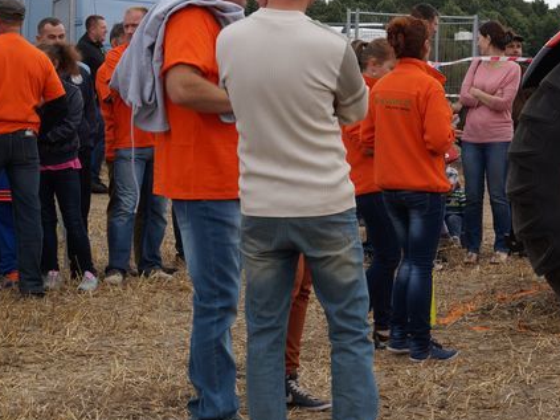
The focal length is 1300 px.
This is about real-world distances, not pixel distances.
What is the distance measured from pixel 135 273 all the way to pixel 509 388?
3.78 metres

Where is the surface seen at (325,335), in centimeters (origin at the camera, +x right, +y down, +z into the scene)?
(23, 64, 664)

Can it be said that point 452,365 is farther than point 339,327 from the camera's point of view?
Yes

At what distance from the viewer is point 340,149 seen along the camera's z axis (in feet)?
13.7

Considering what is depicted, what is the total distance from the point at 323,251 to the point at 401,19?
6.75 feet

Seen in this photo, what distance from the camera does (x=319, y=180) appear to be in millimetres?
4068

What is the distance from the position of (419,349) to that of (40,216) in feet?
9.50

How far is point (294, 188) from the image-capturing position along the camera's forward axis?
4.07 m

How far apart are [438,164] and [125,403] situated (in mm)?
1759

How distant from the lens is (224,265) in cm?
449

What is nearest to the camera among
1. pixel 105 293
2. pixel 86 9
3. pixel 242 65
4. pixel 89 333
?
pixel 242 65

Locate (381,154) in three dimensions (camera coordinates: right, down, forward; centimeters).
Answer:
(47, -25, 593)

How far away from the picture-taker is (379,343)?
6359 mm

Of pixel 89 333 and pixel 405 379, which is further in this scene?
pixel 89 333

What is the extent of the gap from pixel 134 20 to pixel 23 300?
2196 millimetres

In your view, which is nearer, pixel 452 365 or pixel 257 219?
pixel 257 219

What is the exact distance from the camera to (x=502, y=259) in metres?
9.10

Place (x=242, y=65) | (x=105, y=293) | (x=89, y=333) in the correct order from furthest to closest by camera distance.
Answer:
(x=105, y=293) > (x=89, y=333) > (x=242, y=65)

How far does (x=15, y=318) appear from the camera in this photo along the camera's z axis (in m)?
6.96

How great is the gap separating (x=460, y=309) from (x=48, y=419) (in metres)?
3.06

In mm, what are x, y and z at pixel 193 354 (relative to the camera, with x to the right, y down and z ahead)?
(-306, 513, 4660)

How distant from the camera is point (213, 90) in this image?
4331 mm

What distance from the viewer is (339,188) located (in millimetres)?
4101
